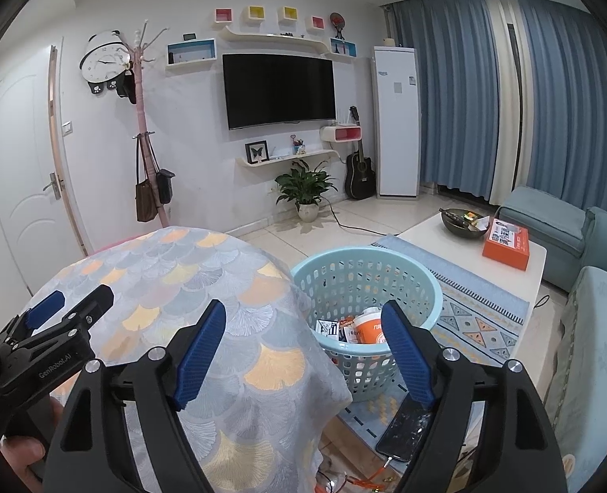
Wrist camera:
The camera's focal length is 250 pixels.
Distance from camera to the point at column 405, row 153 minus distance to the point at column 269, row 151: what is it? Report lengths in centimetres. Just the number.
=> 35
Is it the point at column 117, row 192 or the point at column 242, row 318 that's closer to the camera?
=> point at column 242, row 318
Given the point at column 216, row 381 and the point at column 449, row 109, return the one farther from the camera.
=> point at column 449, row 109
